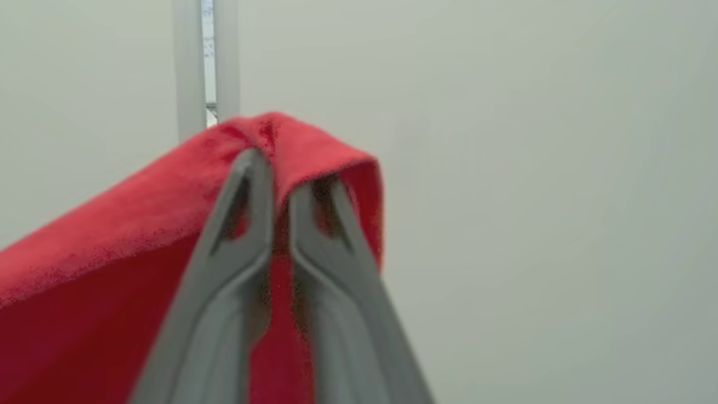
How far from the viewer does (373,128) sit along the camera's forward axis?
776 mm

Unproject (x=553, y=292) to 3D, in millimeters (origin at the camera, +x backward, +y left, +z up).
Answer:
(-810, -236, -108)

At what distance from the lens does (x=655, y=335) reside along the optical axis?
82.0 cm

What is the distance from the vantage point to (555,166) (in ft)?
2.592

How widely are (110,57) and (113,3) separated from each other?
0.242ft

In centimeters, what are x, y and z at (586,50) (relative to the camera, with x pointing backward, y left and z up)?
(-76.7, -27.7, 18.9)

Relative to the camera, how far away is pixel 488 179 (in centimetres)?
79.0

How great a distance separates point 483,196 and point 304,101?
25.6 cm

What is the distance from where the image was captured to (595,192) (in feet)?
2.612

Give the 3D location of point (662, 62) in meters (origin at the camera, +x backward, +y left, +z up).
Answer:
(-0.774, -0.367, 0.173)

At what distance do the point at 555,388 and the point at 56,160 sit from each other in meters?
0.711

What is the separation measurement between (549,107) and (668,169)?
162mm

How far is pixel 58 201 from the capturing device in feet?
2.553

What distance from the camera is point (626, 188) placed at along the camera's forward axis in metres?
0.797

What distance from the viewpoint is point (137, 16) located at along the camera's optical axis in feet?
2.428

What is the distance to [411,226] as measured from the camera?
795 millimetres

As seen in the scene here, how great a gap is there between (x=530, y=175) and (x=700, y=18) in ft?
0.907

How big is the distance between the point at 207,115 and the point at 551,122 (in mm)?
434
